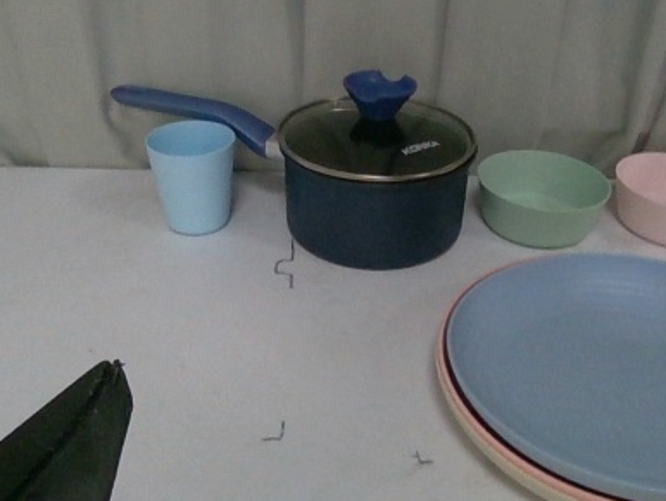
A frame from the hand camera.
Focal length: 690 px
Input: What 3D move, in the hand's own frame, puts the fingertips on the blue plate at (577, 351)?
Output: Right by 16.1 centimetres, then down by 24.5 centimetres, then forward by 29.0 centimetres.
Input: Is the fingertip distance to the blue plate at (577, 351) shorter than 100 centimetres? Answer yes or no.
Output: Yes.
